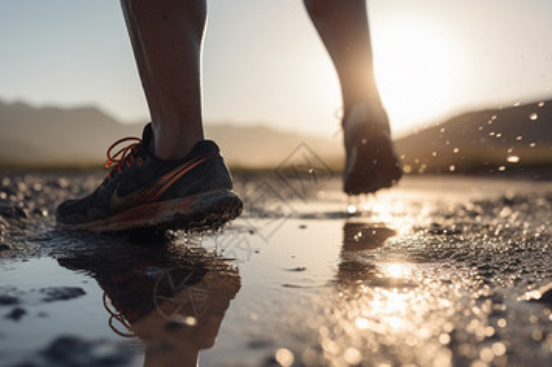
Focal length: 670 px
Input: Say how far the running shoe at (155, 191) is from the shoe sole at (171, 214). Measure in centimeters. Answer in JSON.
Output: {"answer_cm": 5.8}
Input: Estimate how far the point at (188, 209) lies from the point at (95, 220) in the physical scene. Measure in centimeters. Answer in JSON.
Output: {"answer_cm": 24.6}
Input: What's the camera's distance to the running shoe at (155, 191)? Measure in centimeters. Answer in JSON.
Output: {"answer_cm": 108.7}
